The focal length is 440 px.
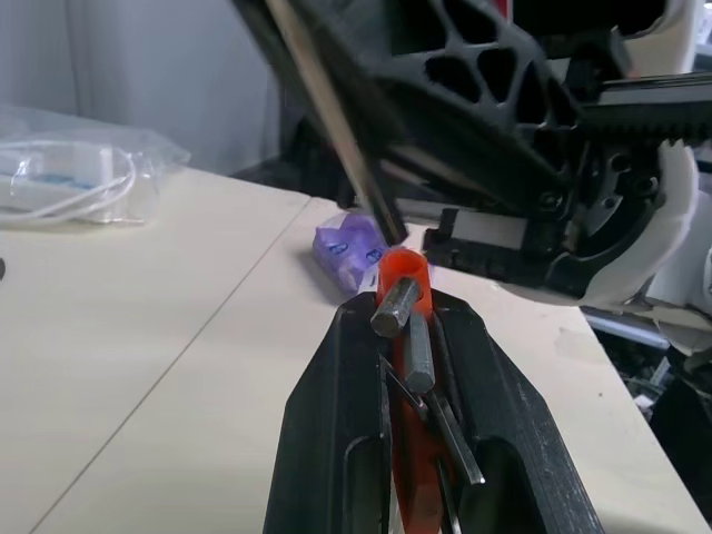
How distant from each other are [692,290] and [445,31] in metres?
0.153

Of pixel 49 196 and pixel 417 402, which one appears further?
pixel 49 196

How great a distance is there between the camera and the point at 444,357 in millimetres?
70

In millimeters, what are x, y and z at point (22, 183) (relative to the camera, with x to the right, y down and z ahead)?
(-350, -95, 462)

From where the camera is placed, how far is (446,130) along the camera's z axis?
7.0cm

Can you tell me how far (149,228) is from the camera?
0.505 metres

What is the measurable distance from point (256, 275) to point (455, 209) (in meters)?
0.377

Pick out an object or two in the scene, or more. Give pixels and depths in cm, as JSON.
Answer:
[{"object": "red-orange hex key holder", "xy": [402, 277], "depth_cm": 8.4}]

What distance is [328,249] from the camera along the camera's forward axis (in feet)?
1.559

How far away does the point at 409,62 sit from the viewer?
63 millimetres

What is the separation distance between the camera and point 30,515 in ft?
0.708

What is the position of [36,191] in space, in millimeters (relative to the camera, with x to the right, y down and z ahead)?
(-336, -85, 462)

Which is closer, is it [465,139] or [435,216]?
[465,139]

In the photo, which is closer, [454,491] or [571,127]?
[454,491]

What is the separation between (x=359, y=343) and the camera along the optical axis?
72 mm

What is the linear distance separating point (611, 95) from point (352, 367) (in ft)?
0.248

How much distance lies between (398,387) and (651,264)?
70 mm

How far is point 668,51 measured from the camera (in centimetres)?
9.4
